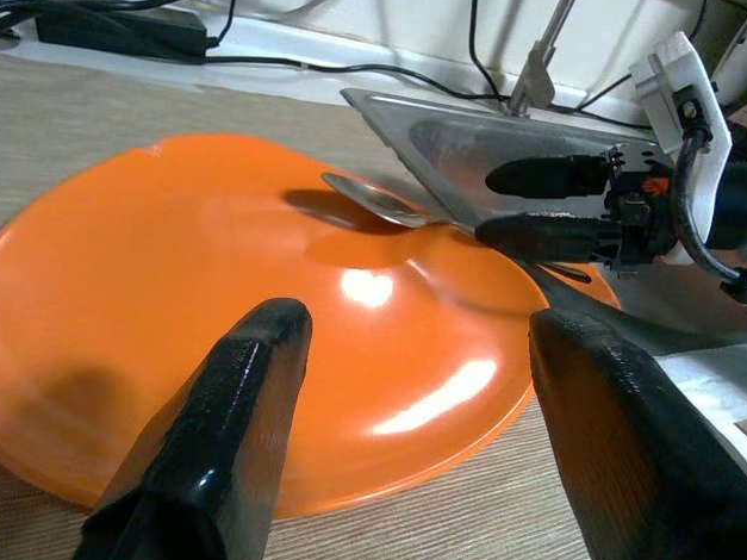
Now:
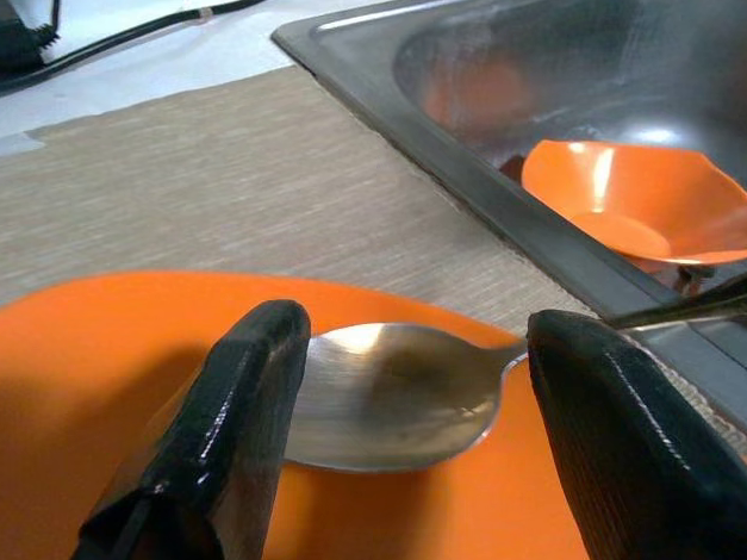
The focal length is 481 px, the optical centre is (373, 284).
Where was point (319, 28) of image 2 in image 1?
[372, 97]
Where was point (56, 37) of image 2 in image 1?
[217, 45]
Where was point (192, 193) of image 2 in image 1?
[285, 138]
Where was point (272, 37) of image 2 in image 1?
[341, 91]
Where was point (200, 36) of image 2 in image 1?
[299, 76]
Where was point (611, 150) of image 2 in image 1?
hidden
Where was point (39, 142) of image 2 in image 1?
[201, 90]
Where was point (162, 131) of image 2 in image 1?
[271, 109]
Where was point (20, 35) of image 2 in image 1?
[202, 37]
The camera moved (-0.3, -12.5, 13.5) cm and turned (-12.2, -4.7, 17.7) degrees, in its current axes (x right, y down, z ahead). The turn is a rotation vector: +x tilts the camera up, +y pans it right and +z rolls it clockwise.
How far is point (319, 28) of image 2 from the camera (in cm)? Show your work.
In image 1: (372, 97)
Lens distortion: small
With the camera's turn undone = (372, 97) rotated by (12.2, 4.7, -17.7) degrees = (333, -27)
Shift in y = -27 - 28 = -55 px
Pixels from centre = -27 - 284 = -311 px
Depth = (focal length × move down - pixels from centre × move ahead) / shift = (481 × (-12.5) - (-311) × 13.5) / (-55) = (-6012.5 - (-4198.5)) / (-55) = -1814 / (-55) = 33.0 cm
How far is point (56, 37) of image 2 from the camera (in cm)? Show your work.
In image 1: (217, 45)
Lens distortion: small
With the camera's turn undone = (217, 45) rotated by (12.2, 4.7, -17.7) degrees = (155, -25)
Shift in x = 155 - 56 = 99 px
Pixels from centre = 155 - 373 = -218 px
Depth = (focal length × move right - pixels from centre × move ahead) / shift = (481 × (-0.3) - (-218) × 13.5) / 99 = (-144.3 - (-2943)) / 99 = 2798.7 / 99 = 28.3 cm
